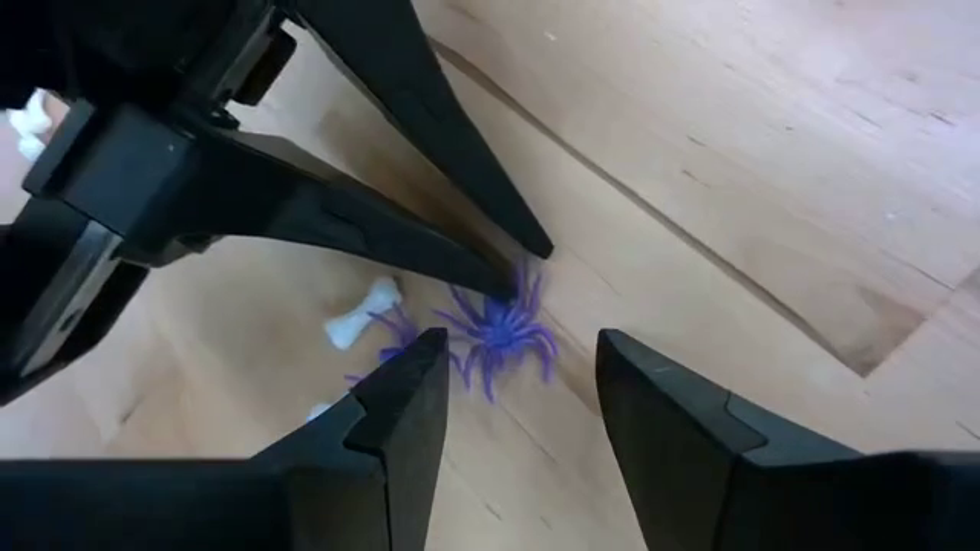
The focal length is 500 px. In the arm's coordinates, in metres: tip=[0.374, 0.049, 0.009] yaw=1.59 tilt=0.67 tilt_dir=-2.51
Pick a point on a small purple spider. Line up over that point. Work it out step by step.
Small purple spider: pixel (498, 331)
Spot straight below the gripper: (552, 356)
Offset right in the picture ≈ -0.014 m
Offset up in the picture ≈ 0.006 m
Picture right, in the arm's axes = (cos(yaw), sin(yaw)) = (cos(1.59), sin(1.59)) = (-0.019, 1.000)
Picture up, in the arm's axes = (-sin(yaw), cos(yaw)) = (-1.000, -0.019)
Move = offset right × picture right + offset up × picture up = -0.014 × (-0.019, 1.000) + 0.006 × (-1.000, -0.019) = (-0.006, -0.014) m
Goal = tip + move = (0.374, 0.049) + (-0.006, -0.014) = (0.368, 0.035) m
Length of the move = √((-0.006)² + (-0.014)²) = 0.015 m
Lined up already (within 0.02 m)? 0.015 < 0.02, so yes
